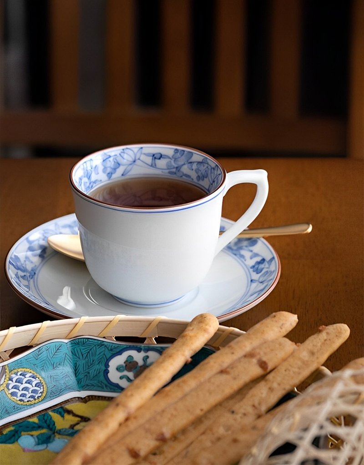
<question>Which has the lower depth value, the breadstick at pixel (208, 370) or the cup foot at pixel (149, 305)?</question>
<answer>the breadstick</answer>
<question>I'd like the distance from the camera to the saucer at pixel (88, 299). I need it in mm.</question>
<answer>476 millimeters</answer>
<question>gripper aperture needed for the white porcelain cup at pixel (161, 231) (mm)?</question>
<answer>79 millimeters</answer>
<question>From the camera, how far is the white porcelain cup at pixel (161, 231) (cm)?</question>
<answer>44.0 centimeters</answer>
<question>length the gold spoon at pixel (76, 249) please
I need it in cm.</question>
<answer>14.9 centimeters</answer>
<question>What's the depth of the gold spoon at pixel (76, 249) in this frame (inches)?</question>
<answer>20.1 inches</answer>
